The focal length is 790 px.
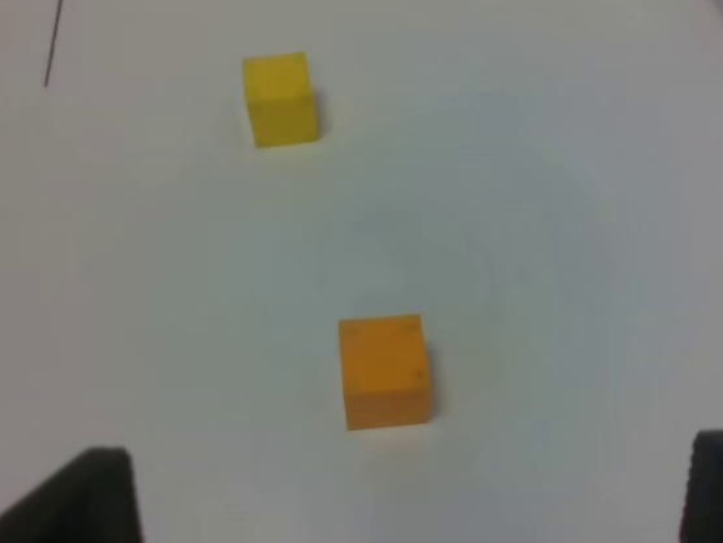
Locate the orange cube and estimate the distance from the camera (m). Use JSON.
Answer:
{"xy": [385, 370], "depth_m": 0.358}

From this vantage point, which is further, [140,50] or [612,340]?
[140,50]

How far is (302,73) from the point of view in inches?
19.00

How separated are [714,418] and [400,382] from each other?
0.515 feet

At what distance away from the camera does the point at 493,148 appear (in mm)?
500

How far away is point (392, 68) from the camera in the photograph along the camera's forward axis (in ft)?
1.805

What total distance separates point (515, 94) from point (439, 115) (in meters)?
0.056

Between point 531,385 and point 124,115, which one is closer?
point 531,385

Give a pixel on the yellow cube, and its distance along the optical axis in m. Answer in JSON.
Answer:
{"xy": [280, 97], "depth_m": 0.471}

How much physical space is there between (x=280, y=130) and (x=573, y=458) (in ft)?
0.846

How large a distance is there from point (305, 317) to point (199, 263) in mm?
70

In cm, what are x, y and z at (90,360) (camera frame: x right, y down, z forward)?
(-13.5, 4.5, 40.3)

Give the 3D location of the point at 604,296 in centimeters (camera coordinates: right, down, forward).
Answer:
(13.1, 1.3, 42.8)

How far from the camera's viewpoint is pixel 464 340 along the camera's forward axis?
41.0 centimetres

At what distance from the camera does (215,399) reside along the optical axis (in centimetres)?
38.9

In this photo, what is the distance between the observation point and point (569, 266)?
0.441 m

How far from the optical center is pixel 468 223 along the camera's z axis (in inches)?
18.15

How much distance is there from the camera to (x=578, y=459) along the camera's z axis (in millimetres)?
370
